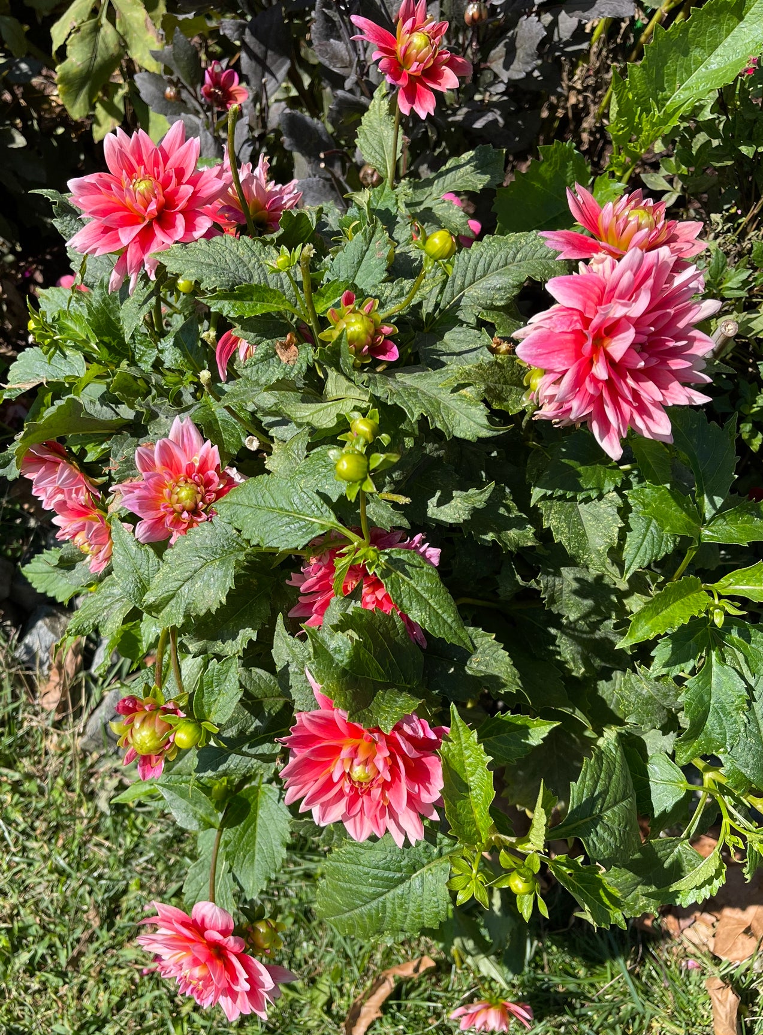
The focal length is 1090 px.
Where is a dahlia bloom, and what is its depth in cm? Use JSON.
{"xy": [619, 347], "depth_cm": 63.3}
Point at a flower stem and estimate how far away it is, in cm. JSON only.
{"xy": [235, 168], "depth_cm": 72.6}
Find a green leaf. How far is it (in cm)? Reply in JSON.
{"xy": [466, 784], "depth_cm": 68.3}
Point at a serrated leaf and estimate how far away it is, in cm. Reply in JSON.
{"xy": [384, 888], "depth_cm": 75.0}
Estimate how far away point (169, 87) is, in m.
1.038
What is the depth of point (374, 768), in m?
0.687
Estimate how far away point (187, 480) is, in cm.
75.5
